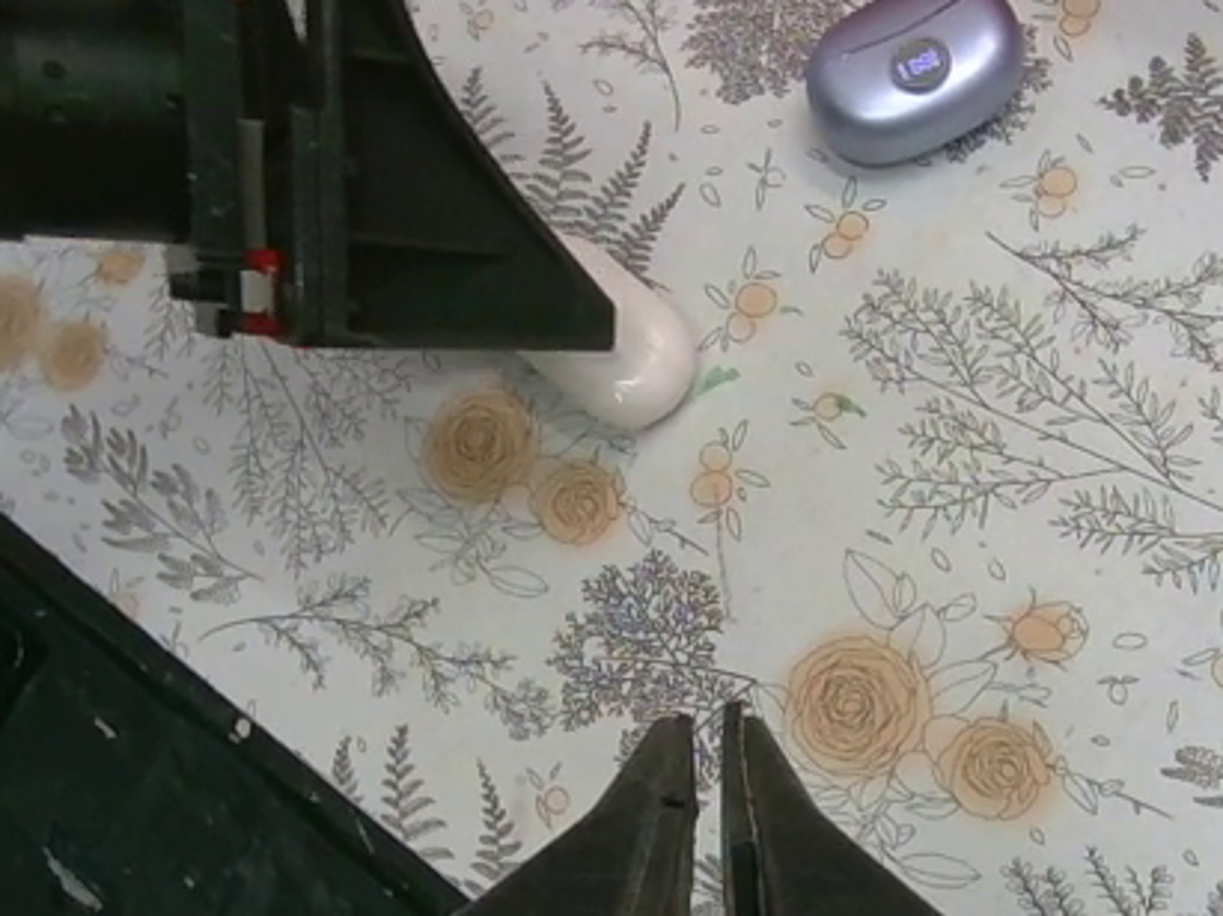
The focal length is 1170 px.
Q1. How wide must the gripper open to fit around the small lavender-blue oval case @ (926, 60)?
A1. My estimate is 62 mm.

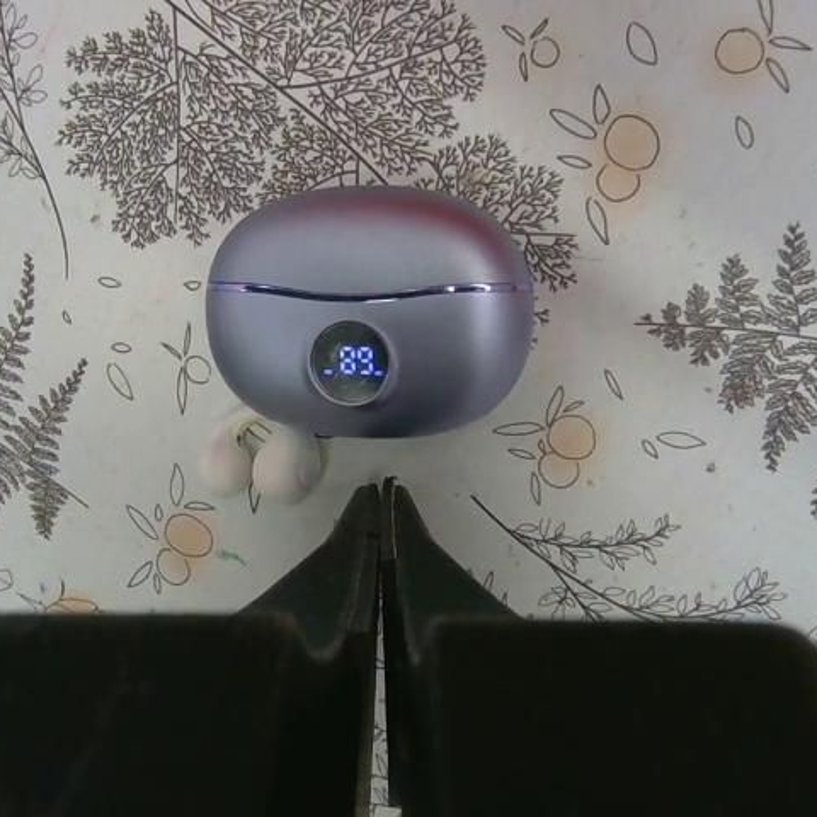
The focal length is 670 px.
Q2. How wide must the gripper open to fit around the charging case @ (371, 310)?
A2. My estimate is 62 mm.

